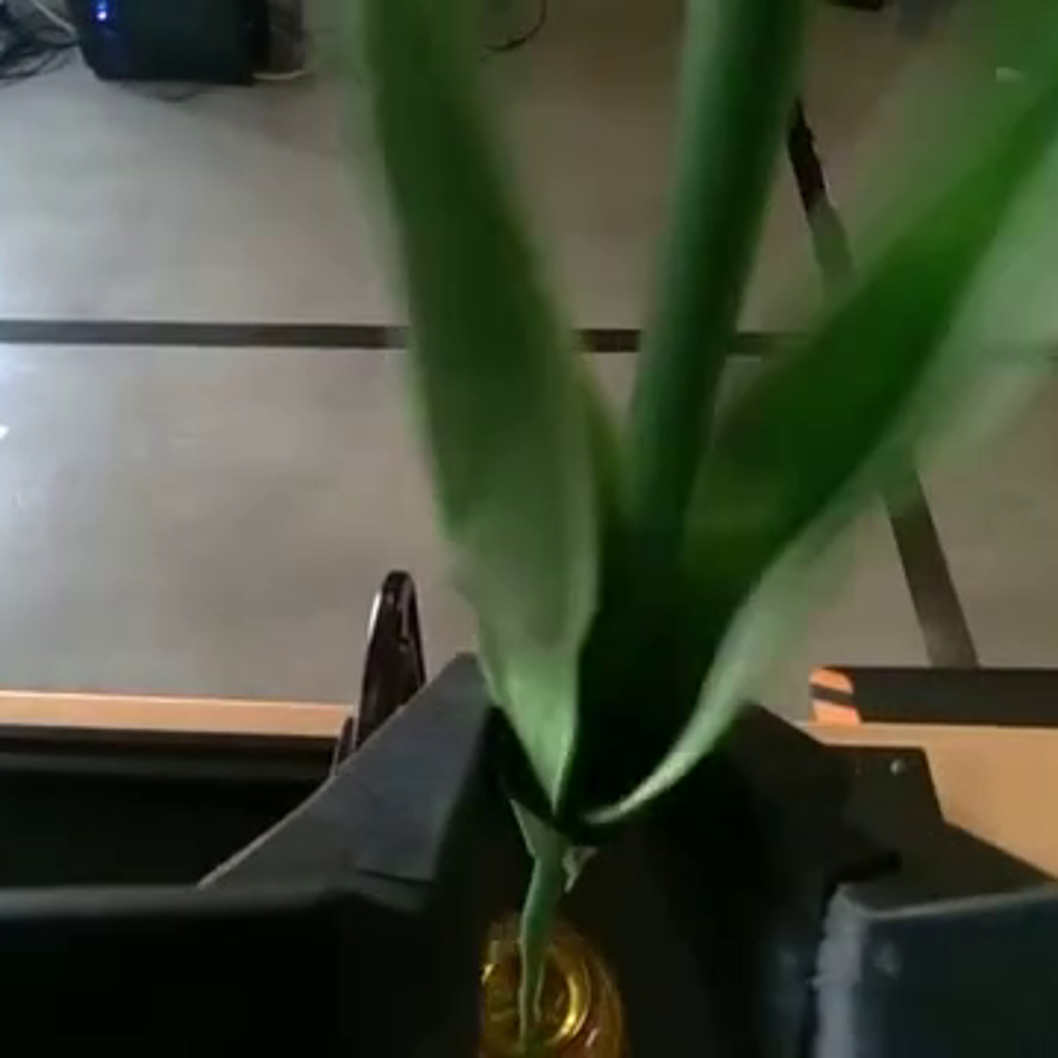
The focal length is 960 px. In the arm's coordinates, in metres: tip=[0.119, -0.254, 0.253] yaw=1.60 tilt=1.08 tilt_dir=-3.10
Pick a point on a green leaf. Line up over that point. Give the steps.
Green leaf: pixel (533, 627)
Going straight down, the gripper lands at: (588, 692)
Error right in the picture ≈ -0.006 m
Error up in the picture ≈ -0.005 m, ignoring height (the point only appears above the landing spot because of the viewpoint)
Picture right, in the arm's axes = (cos(yaw), sin(yaw)) = (cos(1.60), sin(1.60)) = (-0.029, 1.000)
Picture up, in the arm's axes = (-sin(yaw), cos(yaw)) = (-1.000, -0.029)
Move = error right * picture right + error up * picture up = -0.006 * (-0.029, 1.000) + (-0.005) * (-1.000, -0.029) = (0.005, -0.006) m
Goal = tip + move = (0.119, -0.254) + (0.005, -0.006) = (0.124, -0.260) m
Length of the move = sqrt(0.005^2 + (-0.006)^2) = 0.008 m
Lined up already (within 0.02 m)? 0.008 < 0.02, so yes
